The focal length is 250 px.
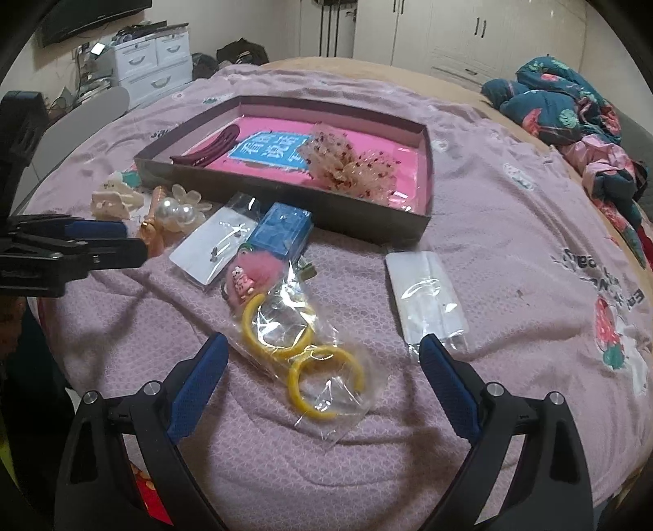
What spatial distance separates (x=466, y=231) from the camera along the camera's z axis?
206 millimetres

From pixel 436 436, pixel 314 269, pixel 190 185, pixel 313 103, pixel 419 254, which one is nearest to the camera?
pixel 436 436

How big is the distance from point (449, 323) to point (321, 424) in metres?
0.088

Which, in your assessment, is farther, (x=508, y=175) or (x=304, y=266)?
(x=508, y=175)

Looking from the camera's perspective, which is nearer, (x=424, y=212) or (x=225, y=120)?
(x=424, y=212)

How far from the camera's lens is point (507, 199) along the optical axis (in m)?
0.244

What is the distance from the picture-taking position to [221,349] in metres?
0.104

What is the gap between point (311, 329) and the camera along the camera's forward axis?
4.67 inches

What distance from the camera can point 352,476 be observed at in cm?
8.8

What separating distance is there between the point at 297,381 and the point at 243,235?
0.351 ft

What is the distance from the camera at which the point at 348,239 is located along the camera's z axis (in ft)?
0.614

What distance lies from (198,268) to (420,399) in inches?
6.14

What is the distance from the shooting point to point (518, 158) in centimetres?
34.5

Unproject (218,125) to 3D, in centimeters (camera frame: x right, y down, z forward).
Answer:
(-16.2, -22.0, 31.4)

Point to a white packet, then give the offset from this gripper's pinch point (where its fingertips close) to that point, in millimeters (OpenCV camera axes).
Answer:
[429, 302], offset (62, -17, 11)

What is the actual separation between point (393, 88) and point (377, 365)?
2.156 ft

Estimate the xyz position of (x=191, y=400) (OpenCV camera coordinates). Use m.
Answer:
(-0.047, 0.047, 0.071)

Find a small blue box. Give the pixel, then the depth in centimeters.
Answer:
[281, 228], 15.8 centimeters

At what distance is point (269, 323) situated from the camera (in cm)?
12.0

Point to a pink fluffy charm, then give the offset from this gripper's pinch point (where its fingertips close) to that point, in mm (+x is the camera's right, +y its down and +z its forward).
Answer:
[252, 269], offset (-41, -36, 5)
